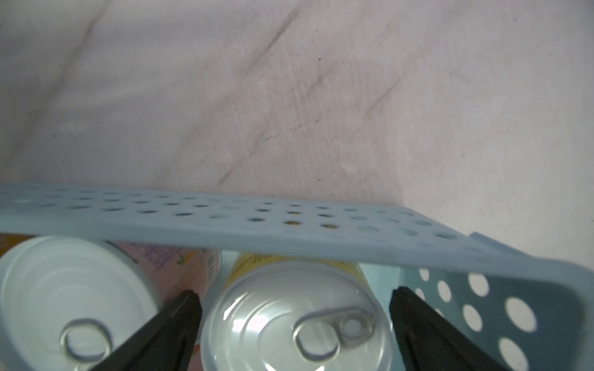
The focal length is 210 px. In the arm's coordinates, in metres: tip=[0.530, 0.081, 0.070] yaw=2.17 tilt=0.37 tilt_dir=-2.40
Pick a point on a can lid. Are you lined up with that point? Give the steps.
Can lid: at (282, 323)
Going straight down, the gripper lands at: (294, 300)
Error right in the picture ≈ -0.005 m
Error up in the picture ≈ -0.002 m
Picture right, in the arm's axes = (cos(yaw), sin(yaw)) = (cos(2.17), sin(2.17)) = (-0.564, 0.826)
Picture up, in the arm's axes = (-sin(yaw), cos(yaw)) = (-0.826, -0.564)
Move = error right · picture right + error up · picture up = -0.005 · (-0.564, 0.826) + (-0.002) · (-0.826, -0.564) = (0.004, -0.003) m
Target = tip + move = (0.530, 0.081) + (0.004, -0.003) = (0.534, 0.078) m
Length of the move = √(0.004² + (-0.003)²) = 0.005 m
Lined up (within 0.02 m)? 0.005 < 0.02, so yes
